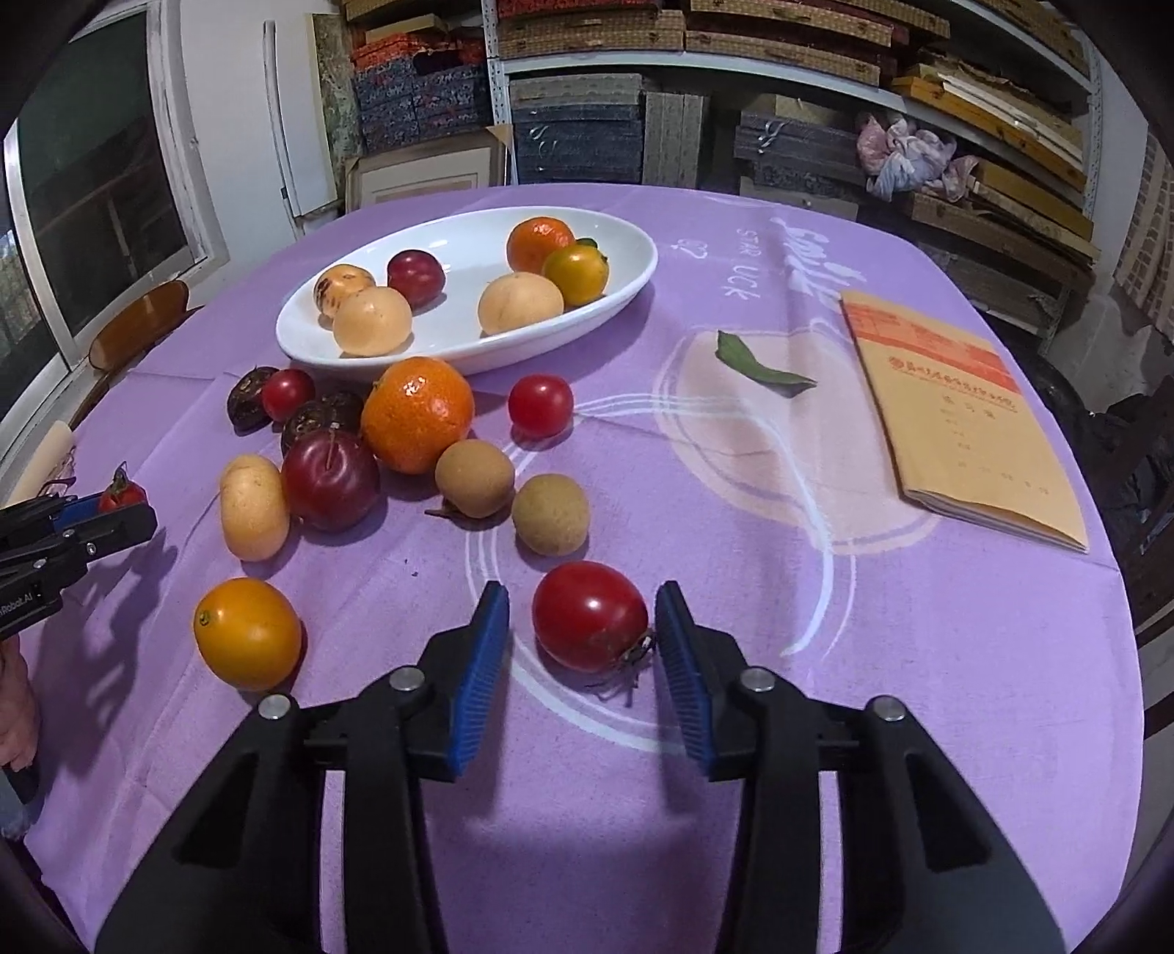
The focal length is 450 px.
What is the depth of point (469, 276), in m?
0.310
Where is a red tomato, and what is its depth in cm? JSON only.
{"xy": [588, 610], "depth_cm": 11.1}
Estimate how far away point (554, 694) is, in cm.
12.3
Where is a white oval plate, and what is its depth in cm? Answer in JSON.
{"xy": [467, 243], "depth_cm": 34.4}
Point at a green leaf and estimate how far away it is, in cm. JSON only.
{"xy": [735, 356], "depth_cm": 22.5}
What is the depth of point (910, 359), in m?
0.225
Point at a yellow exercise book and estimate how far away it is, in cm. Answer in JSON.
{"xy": [955, 379], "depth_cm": 21.3}
